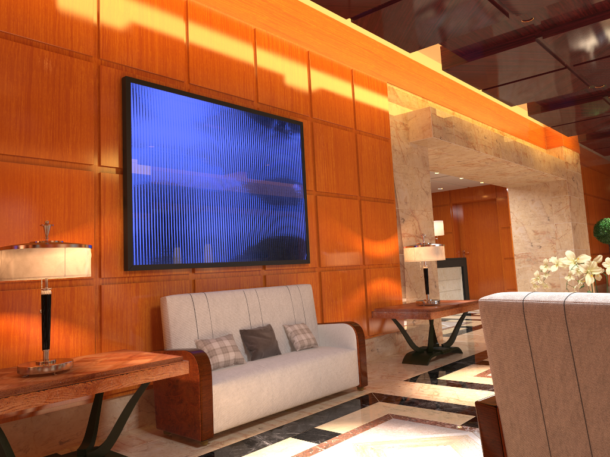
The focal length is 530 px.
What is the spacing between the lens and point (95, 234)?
12.2ft

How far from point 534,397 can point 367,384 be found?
3038 mm

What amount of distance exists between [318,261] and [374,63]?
112 inches

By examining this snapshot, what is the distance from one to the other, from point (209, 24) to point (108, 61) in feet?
3.71

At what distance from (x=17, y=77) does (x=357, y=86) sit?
392 cm

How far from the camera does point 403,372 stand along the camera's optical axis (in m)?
5.26

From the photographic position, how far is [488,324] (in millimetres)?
1837

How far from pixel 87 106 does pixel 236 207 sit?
1472 millimetres

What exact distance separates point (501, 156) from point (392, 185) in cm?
311

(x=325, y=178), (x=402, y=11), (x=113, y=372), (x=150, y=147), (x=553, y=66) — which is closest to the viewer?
(x=113, y=372)

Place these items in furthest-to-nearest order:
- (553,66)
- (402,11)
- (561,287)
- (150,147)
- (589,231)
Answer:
(589,231), (561,287), (553,66), (402,11), (150,147)

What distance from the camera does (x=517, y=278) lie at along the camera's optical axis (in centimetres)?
1223

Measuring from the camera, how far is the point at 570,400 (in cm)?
160

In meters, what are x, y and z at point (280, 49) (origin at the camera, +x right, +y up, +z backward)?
(-0.25, 1.62, -5.40)

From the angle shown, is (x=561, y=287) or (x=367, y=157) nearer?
(x=367, y=157)

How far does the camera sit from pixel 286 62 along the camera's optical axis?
5441 mm

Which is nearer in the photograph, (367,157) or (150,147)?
(150,147)

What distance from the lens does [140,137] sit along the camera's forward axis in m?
3.99

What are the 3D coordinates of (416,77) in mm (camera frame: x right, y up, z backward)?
(1600, 1871, -7603)

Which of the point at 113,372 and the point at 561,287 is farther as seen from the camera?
the point at 561,287

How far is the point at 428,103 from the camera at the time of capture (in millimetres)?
7831

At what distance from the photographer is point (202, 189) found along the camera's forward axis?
172 inches

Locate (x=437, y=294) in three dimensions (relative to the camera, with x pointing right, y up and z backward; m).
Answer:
(1.85, -1.22, -7.38)
